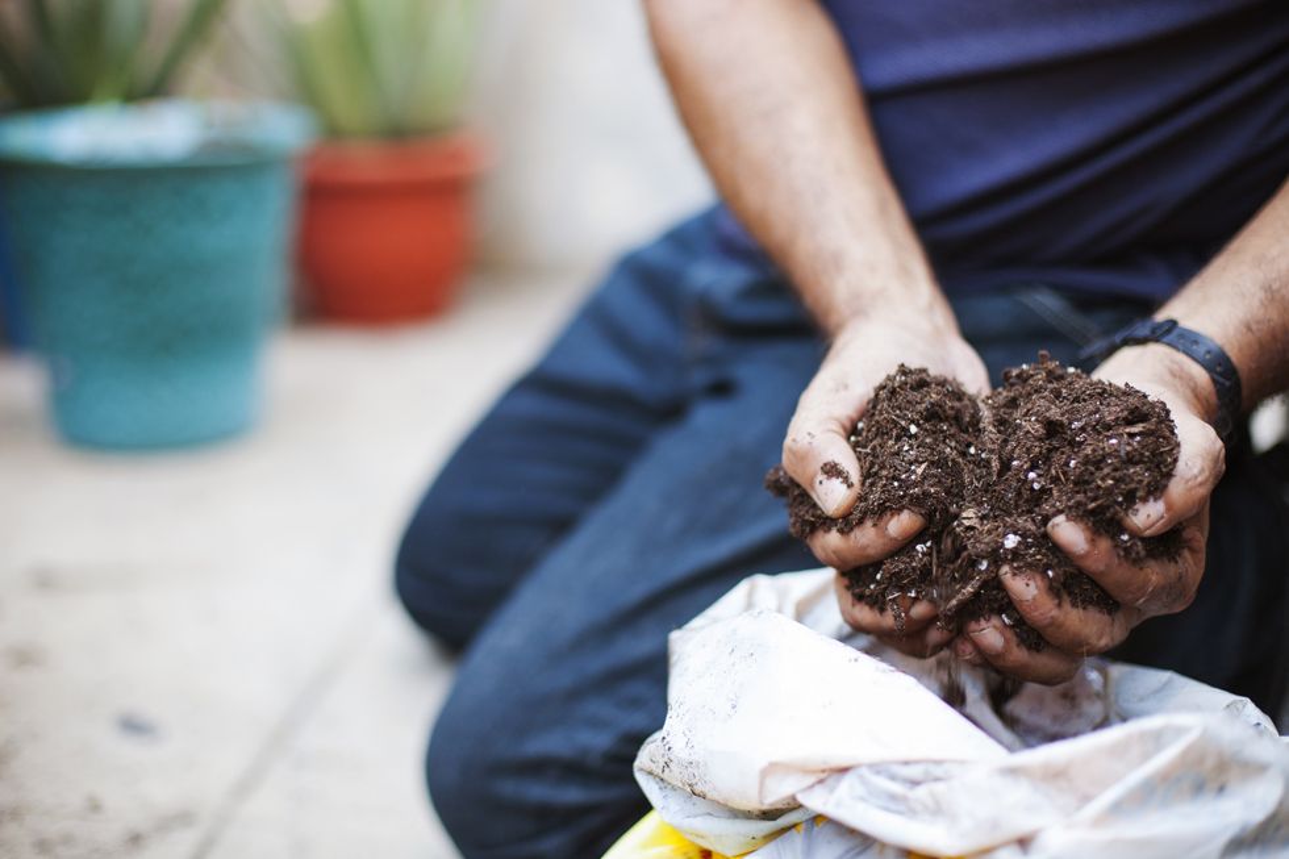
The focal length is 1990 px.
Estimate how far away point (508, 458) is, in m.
1.416
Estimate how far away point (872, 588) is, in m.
0.964
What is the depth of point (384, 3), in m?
2.324
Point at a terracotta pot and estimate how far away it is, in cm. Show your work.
Pixel: (388, 225)
Opposite edges: (329, 317), (450, 134)
Apparent size = sqrt((450 - 329)**2 + (317 - 134)**2) = 219 px
Real size ~ 26.6 cm
Distance from the camera = focal length * real size / apparent size = 1990 * 26.6 / 219 = 241.7 cm
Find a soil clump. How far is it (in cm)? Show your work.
Pixel: (995, 484)
Opposite edges: (789, 528), (1176, 449)
Apparent size = sqrt((1176 - 789)**2 + (528 - 449)**2) = 395 px
Real size ~ 18.8 cm
Distance from the camera = focal length * real size / apparent size = 1990 * 18.8 / 395 = 94.7 cm
